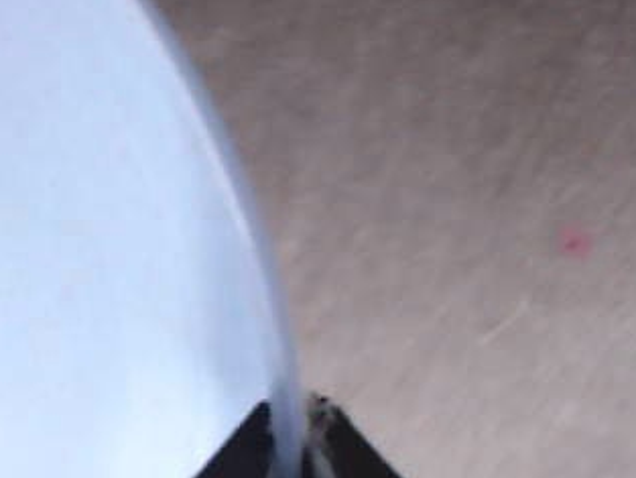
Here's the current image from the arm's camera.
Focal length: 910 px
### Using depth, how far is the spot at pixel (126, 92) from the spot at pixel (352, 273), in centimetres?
Roughly 20.0 centimetres.

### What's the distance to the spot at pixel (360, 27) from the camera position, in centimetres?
Roughly 32.8 centimetres.

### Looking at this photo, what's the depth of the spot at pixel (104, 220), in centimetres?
Roughly 15.2 centimetres.

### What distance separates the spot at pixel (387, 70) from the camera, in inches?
Roughly 12.9 inches.

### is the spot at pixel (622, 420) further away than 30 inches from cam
Nope.

